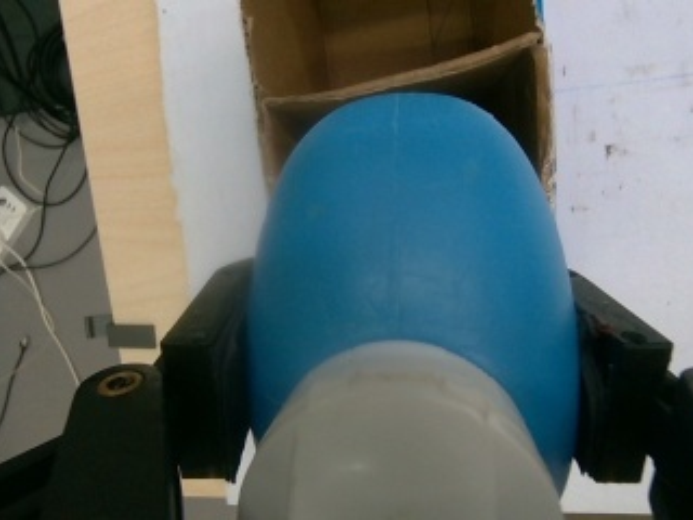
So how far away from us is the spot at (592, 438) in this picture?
approximately 3.0 inches

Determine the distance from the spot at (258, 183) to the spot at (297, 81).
approximately 5.1 inches

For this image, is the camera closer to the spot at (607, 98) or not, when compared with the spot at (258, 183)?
yes

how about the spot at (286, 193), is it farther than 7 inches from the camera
no

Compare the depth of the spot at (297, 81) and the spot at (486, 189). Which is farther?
the spot at (297, 81)

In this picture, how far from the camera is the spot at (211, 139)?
approximately 13.7 inches

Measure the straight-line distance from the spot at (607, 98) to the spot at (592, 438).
approximately 11.2 inches

